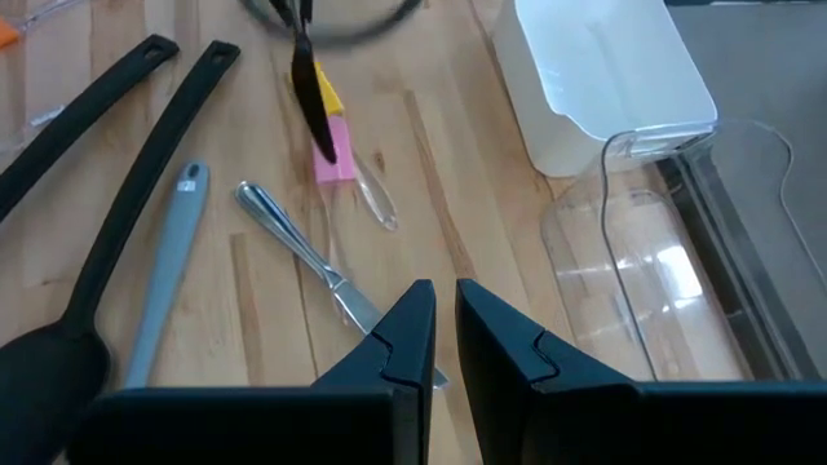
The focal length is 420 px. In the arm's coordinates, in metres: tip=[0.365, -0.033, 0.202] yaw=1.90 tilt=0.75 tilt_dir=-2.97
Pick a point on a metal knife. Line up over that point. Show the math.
Metal knife: at (317, 264)
Going straight down, the gripper lands at: (383, 360)
Gap right in the picture ≈ -0.052 m
Gap up in the picture ≈ 0.068 m
Picture right, in the arm's axes = (cos(yaw), sin(yaw)) = (cos(1.90), sin(1.90)) = (-0.323, 0.946)
Picture up, in the arm's axes = (-sin(yaw), cos(yaw)) = (-0.946, -0.323)
Move = gap right * picture right + gap up * picture up = -0.052 * (-0.323, 0.946) + 0.068 * (-0.946, -0.323) = (-0.048, -0.071) m
Goal = tip + move = (0.365, -0.033) + (-0.048, -0.071) = (0.317, -0.104) m
Length of the move = sqrt((-0.048)^2 + (-0.071)^2) = 0.086 m
Lined up before moving (within 0.02 m)? 0.086 >= 0.02, so no
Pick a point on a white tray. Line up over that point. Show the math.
White tray: at (601, 79)
Going straight down, the gripper lands at: (383, 360)
Gap right in the picture ≈ 0.215 m
Gap up in the picture ≈ 0.274 m
Picture right, in the arm's axes = (cos(yaw), sin(yaw)) = (cos(1.90), sin(1.90)) = (-0.323, 0.946)
Picture up, in the arm's axes = (-sin(yaw), cos(yaw)) = (-0.946, -0.323)
Move = gap right * picture right + gap up * picture up = 0.215 * (-0.323, 0.946) + 0.274 * (-0.946, -0.323) = (-0.329, 0.115) m
Goal = tip + move = (0.365, -0.033) + (-0.329, 0.115) = (0.036, 0.082) m
Length of the move = sqrt((-0.329)^2 + 0.115^2) = 0.349 m
Lined up before moving (within 0.02 m)? 0.349 >= 0.02, so no
